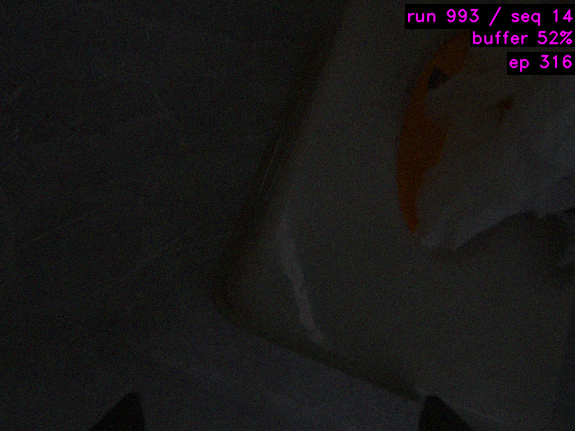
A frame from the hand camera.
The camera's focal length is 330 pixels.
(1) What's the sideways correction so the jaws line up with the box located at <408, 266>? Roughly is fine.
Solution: 4 cm right
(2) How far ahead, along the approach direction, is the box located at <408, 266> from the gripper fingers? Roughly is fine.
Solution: 3 cm
